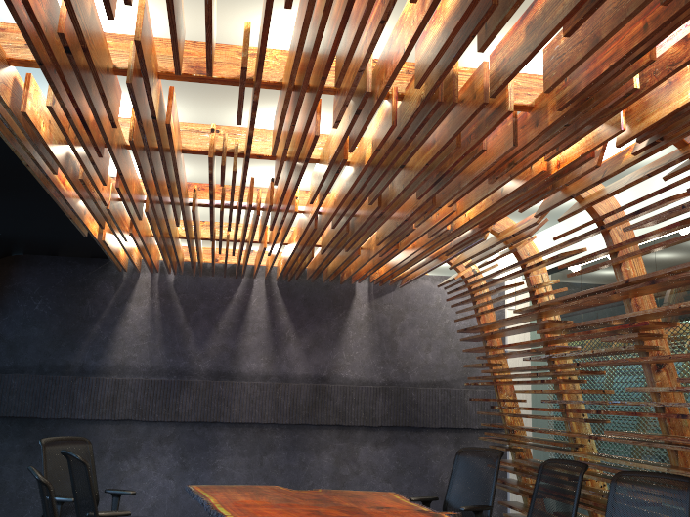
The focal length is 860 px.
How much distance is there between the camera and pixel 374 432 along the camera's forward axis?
10302 millimetres

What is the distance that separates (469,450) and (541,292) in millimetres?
1503

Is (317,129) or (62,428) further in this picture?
(62,428)

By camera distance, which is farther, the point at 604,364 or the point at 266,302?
the point at 266,302

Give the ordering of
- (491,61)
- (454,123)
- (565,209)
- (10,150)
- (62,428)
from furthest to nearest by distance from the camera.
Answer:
(62,428), (565,209), (10,150), (454,123), (491,61)

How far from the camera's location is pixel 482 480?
24.1 ft

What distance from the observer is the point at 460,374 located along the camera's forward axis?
10.6 m

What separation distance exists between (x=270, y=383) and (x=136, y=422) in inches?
60.0

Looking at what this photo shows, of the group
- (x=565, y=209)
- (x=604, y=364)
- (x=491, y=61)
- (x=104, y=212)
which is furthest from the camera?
(x=565, y=209)

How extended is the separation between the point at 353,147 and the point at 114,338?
623 centimetres

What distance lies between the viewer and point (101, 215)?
23.3ft

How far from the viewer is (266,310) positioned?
10.3 meters

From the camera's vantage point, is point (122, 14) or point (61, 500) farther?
point (61, 500)

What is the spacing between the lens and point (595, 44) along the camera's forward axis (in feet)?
10.3

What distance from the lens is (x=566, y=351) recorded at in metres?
6.92

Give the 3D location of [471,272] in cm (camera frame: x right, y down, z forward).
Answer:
(133, 14, 904)

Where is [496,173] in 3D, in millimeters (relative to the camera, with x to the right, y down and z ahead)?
(923, -514, 5155)

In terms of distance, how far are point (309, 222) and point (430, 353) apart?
4292 mm

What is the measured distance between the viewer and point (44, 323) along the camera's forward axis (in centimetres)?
995

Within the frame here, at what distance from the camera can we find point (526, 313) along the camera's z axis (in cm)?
716

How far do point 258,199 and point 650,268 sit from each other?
3.61 meters

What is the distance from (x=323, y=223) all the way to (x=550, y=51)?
352 centimetres

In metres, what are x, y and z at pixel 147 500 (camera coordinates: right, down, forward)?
(-2.15, 2.61, 9.85)
